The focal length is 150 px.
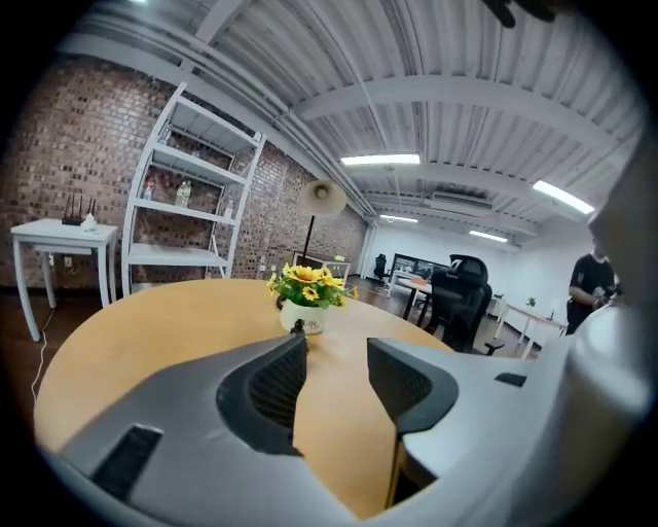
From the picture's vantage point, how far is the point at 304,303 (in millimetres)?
381

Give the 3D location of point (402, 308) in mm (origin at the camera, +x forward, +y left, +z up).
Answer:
(3436, -1674, -1173)

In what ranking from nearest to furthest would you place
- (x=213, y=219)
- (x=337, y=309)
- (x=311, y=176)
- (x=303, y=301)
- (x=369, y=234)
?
(x=303, y=301), (x=337, y=309), (x=213, y=219), (x=311, y=176), (x=369, y=234)

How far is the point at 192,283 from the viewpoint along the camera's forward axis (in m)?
0.451

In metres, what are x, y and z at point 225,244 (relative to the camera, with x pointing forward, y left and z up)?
(1.886, 1.469, 0.204)

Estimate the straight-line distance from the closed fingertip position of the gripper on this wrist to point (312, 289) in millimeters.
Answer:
240

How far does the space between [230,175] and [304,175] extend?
1911 millimetres

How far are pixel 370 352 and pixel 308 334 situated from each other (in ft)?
1.106

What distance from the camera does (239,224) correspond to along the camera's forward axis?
4.659 feet

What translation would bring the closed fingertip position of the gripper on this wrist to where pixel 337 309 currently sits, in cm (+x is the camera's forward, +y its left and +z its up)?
(50.6, -1.4, -15.1)

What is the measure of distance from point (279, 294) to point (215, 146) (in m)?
2.047

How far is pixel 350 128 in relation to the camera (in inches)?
84.05

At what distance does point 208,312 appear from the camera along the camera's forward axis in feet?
1.107

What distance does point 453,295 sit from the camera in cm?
87.0

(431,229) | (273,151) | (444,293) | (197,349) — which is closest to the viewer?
(197,349)

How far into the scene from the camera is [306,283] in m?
0.360

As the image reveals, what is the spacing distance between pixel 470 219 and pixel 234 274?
19.617 feet

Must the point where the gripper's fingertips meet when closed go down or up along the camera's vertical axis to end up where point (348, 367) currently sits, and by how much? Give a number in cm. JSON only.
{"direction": "down", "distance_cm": 18.2}

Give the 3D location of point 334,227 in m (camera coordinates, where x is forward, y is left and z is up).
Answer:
(4.253, -0.061, 0.871)

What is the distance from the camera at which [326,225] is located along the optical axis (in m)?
3.885

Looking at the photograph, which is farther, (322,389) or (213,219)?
(213,219)

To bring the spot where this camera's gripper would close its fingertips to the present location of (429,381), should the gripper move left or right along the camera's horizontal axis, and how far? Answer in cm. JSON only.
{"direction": "right", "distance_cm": 2.8}

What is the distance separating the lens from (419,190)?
354.0cm

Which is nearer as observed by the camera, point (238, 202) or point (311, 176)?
point (238, 202)

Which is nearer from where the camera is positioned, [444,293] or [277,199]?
[444,293]

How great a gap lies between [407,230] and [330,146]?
3790 mm

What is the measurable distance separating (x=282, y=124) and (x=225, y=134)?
106.6 cm
